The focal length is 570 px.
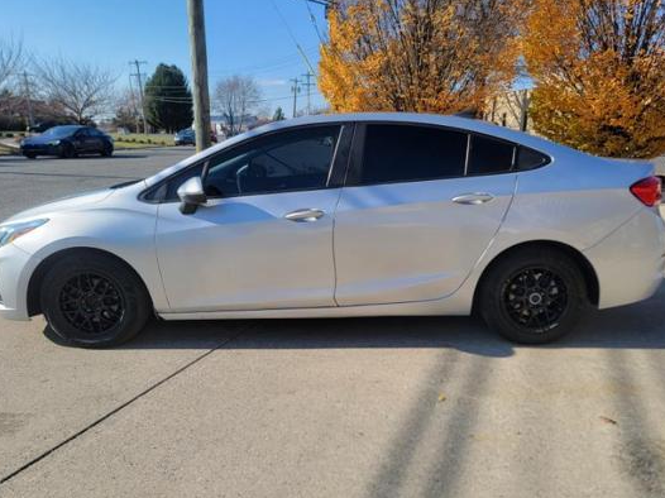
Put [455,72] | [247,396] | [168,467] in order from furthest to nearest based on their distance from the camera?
[455,72] > [247,396] > [168,467]

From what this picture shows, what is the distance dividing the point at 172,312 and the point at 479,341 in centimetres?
220

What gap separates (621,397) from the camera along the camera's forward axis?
3234 mm

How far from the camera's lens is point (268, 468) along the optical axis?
106 inches

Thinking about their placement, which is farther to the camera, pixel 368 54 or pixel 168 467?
pixel 368 54

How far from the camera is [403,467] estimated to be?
2.64 meters

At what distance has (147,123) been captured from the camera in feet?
245

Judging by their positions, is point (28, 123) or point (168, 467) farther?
point (28, 123)

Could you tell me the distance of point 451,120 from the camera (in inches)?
156

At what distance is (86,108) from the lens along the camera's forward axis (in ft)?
205

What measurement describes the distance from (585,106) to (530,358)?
8.29 m

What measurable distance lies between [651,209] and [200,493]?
331 cm

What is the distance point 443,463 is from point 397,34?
27.7ft

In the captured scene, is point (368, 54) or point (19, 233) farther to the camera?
point (368, 54)

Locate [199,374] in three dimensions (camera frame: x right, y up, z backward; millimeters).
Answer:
(-861, -813, -3691)

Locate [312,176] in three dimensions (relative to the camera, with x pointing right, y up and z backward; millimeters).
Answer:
(-134, 496, -3918)

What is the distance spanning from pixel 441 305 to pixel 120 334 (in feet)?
7.45

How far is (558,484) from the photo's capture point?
2485 mm

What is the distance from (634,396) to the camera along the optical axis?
325cm

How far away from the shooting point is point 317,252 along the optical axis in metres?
3.81

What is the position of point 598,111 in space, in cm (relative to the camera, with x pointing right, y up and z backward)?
(483, 249, -1039)

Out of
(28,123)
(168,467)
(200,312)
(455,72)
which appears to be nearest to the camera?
(168,467)

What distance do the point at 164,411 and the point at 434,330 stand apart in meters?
2.07
